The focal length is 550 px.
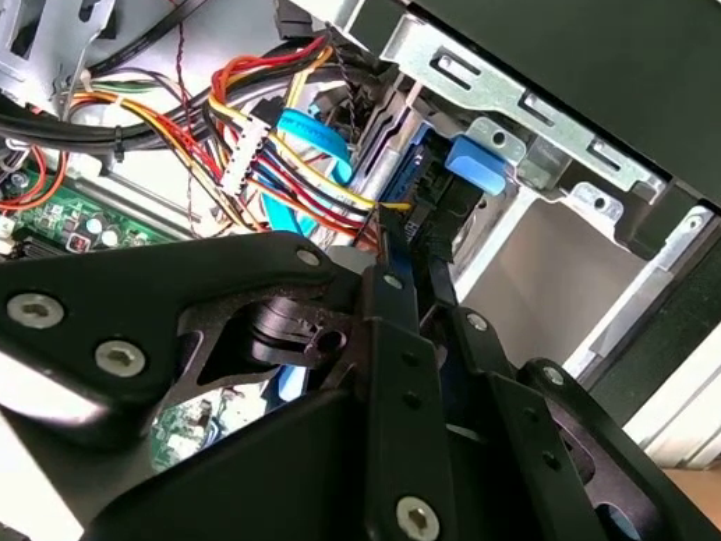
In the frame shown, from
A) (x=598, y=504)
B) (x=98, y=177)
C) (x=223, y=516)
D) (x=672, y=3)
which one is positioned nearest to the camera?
(x=223, y=516)

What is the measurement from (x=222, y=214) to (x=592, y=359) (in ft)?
0.713

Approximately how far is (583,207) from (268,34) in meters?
0.199

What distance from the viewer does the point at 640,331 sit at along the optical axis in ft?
0.529

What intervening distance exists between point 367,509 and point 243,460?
18 mm

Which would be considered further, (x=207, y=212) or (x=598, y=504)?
(x=207, y=212)

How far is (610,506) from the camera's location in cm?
10.0

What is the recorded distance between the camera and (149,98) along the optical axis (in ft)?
0.936

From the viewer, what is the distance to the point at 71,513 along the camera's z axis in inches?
2.41

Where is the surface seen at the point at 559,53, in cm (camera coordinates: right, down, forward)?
(4.8, -5.2, 13.2)

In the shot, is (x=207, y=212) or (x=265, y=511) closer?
(x=265, y=511)

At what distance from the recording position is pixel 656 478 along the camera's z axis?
9.8 cm

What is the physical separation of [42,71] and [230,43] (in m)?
0.091

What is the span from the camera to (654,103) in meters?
0.136

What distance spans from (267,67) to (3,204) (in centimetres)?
15.6

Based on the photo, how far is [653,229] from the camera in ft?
0.504

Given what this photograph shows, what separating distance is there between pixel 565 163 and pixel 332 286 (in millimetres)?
90

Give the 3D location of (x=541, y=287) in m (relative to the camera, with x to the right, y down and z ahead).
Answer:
(0.079, 0.008, 0.238)

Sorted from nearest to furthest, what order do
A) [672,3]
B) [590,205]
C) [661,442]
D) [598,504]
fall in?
1. [598,504]
2. [672,3]
3. [590,205]
4. [661,442]

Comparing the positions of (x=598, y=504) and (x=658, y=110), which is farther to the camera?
(x=658, y=110)

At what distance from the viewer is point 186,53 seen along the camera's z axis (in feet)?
0.955

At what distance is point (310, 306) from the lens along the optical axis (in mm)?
107

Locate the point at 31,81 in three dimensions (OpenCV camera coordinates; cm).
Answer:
(-14.1, -8.1, 24.1)
